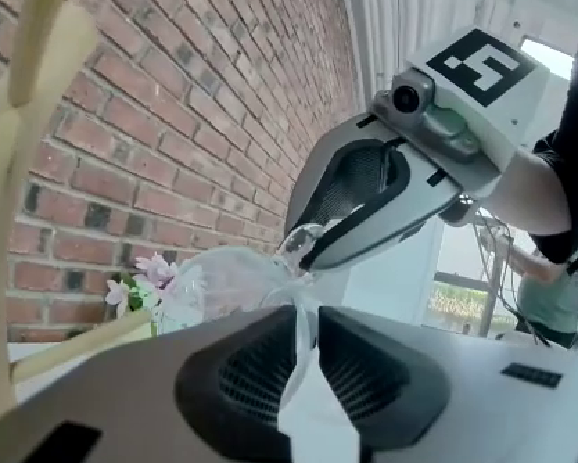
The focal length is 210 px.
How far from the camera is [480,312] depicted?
215.1 centimetres

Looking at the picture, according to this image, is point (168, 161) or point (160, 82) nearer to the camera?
point (160, 82)

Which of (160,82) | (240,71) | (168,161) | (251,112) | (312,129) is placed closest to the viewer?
(160,82)

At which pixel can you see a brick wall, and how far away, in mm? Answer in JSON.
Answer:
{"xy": [182, 65], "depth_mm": 328}

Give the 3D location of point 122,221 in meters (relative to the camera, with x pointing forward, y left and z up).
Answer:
(0.338, 0.309, 0.012)

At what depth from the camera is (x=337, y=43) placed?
0.95 metres

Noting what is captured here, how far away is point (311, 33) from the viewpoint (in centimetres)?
68.1

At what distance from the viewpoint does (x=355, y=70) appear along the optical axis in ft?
4.55

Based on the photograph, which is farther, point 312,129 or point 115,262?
point 312,129

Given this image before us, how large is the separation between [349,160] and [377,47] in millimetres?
1775

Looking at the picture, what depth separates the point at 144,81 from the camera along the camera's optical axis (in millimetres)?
282

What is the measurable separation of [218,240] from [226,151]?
251 mm

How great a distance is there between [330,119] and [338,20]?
0.66 m

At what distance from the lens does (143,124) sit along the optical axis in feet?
1.03

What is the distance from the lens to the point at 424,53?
0.292 ft

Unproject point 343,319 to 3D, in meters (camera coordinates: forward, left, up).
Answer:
(0.093, -0.025, -0.042)

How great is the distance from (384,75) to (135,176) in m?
1.92

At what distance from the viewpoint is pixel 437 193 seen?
10.0 centimetres
